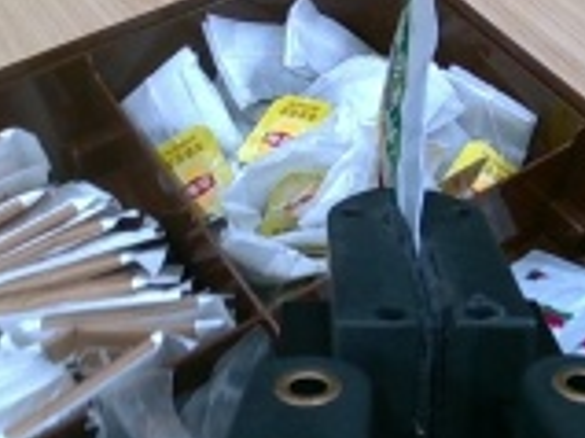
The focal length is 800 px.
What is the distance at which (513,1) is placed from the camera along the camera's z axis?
0.392 m

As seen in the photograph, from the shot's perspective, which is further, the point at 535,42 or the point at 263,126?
the point at 535,42

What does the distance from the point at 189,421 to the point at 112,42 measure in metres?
0.145

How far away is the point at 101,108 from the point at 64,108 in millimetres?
13

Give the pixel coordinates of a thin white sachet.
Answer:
(410,57)

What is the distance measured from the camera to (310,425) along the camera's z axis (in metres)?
0.065

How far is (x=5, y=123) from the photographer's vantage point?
28.6 centimetres

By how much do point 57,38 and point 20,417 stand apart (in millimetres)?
223

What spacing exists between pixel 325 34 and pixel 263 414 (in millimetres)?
266

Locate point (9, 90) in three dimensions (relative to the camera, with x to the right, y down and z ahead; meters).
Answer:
(-0.097, -0.044, 0.279)

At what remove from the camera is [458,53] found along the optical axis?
298mm

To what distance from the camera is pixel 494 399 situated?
0.079 meters

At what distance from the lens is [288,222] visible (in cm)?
25.7

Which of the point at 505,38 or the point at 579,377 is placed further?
the point at 505,38

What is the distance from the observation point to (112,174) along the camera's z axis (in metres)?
0.304

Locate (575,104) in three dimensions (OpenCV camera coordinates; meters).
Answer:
(0.095, -0.038, 0.261)

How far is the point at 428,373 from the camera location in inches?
3.17

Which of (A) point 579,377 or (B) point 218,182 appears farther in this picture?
(B) point 218,182
